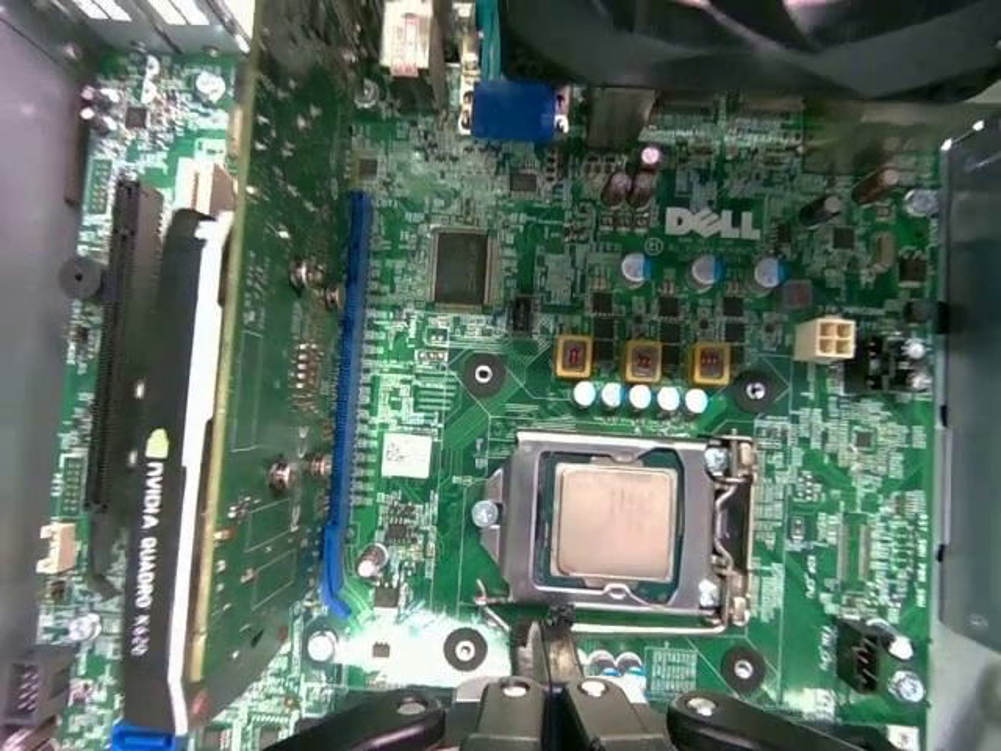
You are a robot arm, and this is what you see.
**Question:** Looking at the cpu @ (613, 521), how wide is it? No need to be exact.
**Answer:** 3 cm.

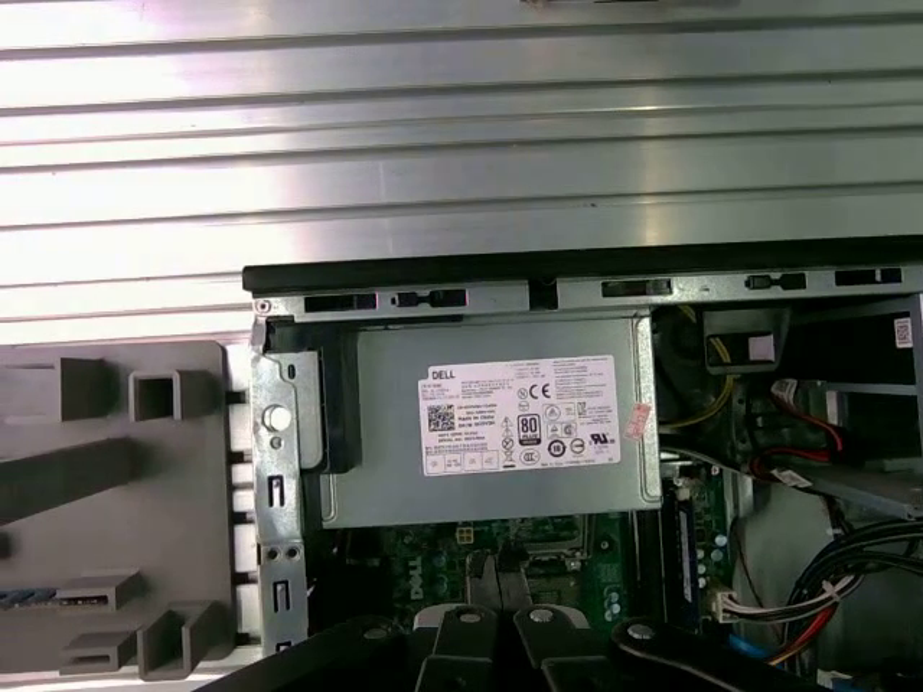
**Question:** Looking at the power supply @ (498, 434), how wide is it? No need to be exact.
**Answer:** 8 cm.

